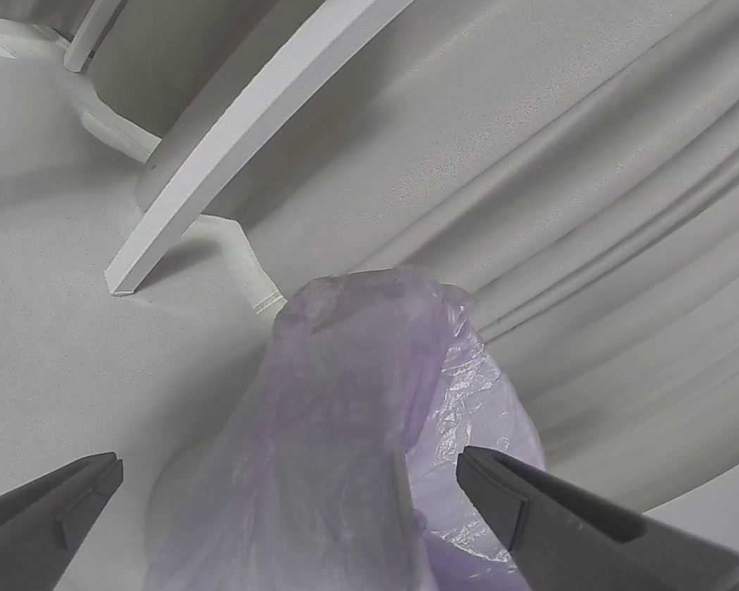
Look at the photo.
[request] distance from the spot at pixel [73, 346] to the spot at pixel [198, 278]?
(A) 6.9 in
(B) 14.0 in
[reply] A
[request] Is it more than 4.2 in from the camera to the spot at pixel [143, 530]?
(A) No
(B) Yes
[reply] B
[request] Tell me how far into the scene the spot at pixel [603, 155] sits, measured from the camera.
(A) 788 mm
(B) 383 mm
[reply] B
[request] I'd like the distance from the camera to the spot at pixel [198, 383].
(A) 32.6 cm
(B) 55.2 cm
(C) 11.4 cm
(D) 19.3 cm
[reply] A
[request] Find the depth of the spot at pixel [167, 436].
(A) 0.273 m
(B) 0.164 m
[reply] A
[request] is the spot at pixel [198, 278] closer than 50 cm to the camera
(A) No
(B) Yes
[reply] B
